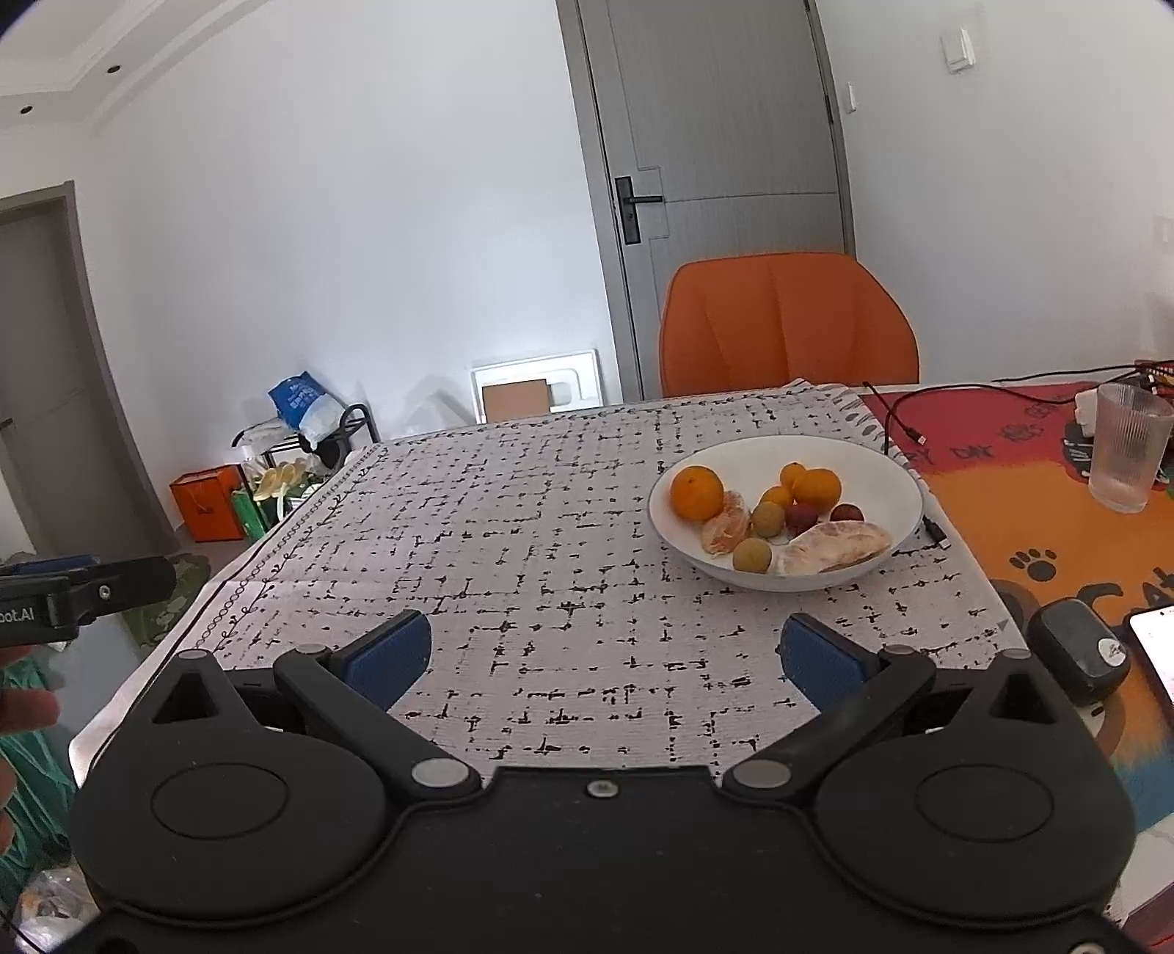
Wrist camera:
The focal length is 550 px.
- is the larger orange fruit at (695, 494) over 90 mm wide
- No
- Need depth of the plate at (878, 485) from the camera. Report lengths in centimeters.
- Looks like 39.8 cm.
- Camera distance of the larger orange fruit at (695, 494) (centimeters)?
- I'd estimate 40.4 cm.
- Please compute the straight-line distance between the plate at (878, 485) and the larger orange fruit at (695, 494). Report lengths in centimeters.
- About 15.1 cm apart.
